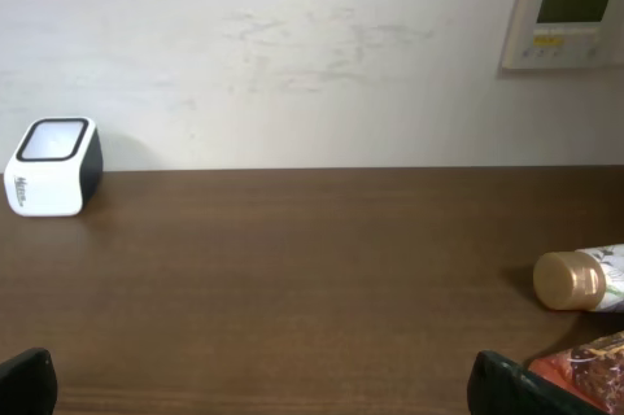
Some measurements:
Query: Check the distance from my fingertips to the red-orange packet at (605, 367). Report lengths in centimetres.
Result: 29.3
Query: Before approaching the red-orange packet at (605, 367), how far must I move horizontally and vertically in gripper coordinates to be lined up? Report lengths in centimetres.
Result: right: 22.4 and down: 13.1
